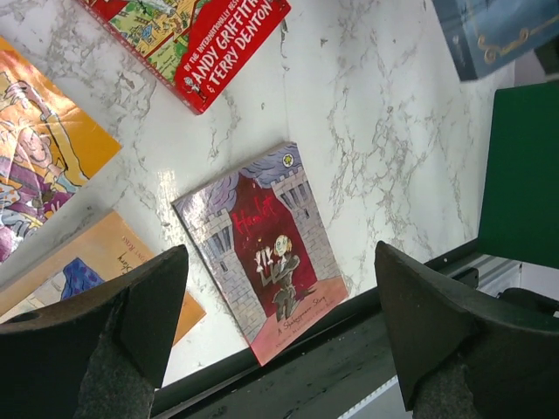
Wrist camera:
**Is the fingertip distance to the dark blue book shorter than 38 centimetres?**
Yes.

